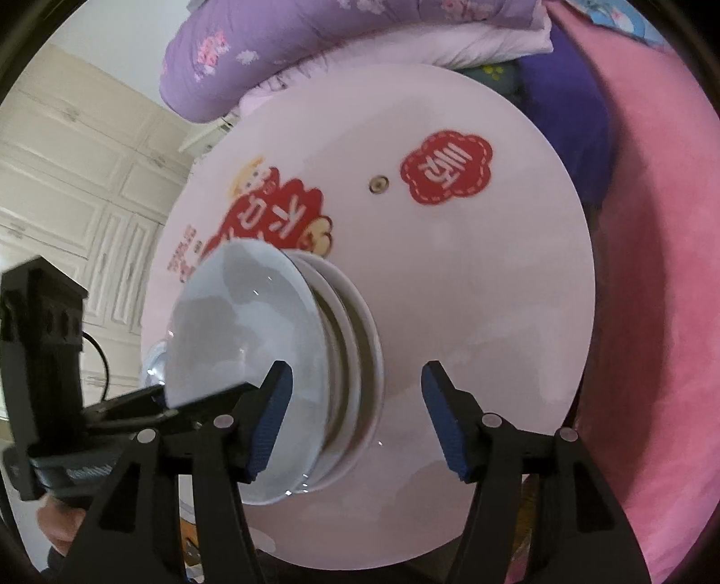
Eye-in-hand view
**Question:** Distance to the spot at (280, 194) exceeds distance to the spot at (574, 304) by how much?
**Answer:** 0.140m.

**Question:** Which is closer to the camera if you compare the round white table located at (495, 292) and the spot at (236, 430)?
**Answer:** The spot at (236, 430).

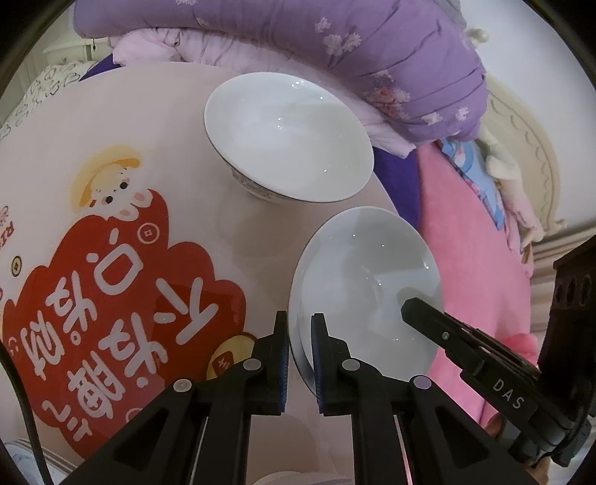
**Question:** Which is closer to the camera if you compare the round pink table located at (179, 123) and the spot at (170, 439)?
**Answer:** The spot at (170, 439).

